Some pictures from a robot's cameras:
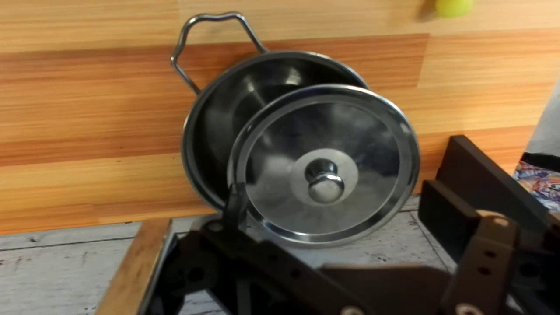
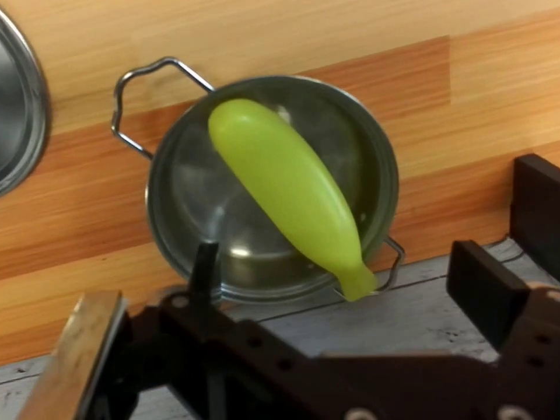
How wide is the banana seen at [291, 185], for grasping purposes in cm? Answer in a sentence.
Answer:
The true width of the banana seen at [291, 185] is 3 centimeters.
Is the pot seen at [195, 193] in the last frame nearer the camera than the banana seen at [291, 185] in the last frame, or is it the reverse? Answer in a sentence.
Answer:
From the camera's viewpoint, the closer of the pot seen at [195, 193] in the last frame and the banana seen at [291, 185] in the last frame is the banana.
